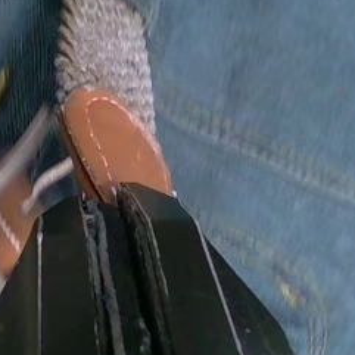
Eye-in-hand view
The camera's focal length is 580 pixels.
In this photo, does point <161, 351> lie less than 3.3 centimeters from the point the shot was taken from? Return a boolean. false
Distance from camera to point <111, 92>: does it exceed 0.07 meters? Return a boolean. true
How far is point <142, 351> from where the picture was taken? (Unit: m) 0.063 meters
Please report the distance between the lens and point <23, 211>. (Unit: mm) 109 millimeters
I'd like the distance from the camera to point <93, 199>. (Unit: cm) 8.9 centimeters
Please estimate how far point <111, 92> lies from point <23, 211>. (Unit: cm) 2.9 centimeters
